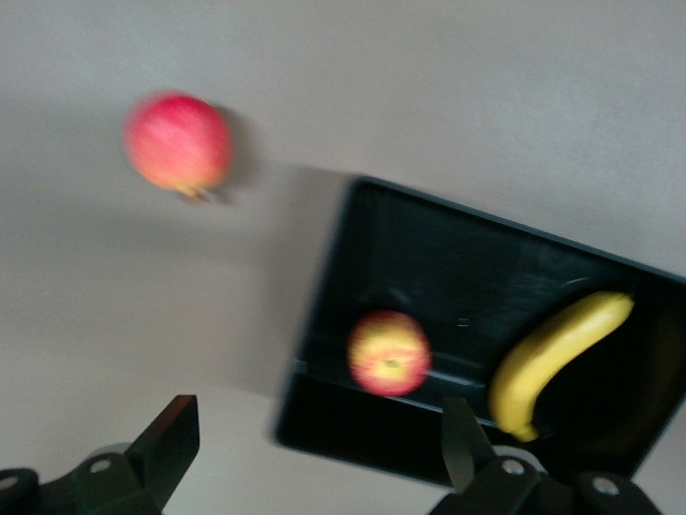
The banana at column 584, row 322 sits 32.3 cm from the gripper's fingertips.
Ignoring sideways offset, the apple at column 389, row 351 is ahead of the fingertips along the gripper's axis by 19.9 cm.
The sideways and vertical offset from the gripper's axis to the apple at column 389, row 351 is 4.8 cm to the right and 3.4 cm down.
